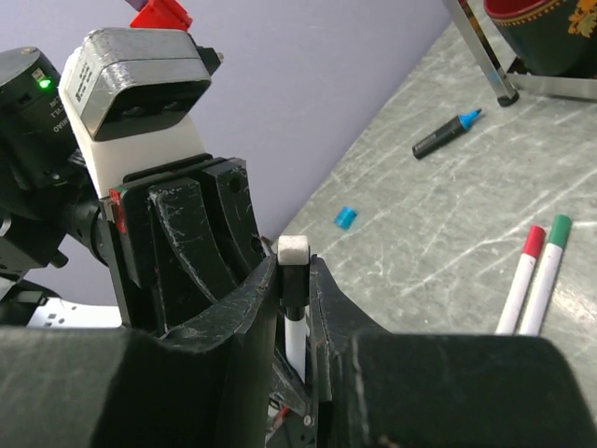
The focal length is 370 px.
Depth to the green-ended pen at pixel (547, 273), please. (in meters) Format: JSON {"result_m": 0.311}
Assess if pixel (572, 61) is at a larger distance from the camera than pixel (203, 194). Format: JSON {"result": true}
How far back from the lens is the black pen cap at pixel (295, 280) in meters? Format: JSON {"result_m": 0.139}
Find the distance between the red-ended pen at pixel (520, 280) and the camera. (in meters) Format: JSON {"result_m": 0.324}
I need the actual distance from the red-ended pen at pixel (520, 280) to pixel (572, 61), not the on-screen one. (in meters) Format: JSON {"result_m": 0.213}
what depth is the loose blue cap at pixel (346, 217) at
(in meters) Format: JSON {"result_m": 0.553}
